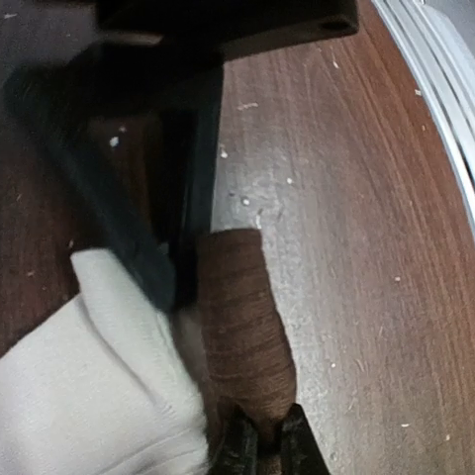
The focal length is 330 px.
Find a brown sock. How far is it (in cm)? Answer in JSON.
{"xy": [248, 351], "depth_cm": 8.3}
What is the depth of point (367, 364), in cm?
12.0
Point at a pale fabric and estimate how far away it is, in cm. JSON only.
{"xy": [94, 395], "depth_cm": 8.2}
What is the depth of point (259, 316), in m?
0.09
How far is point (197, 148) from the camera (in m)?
0.10
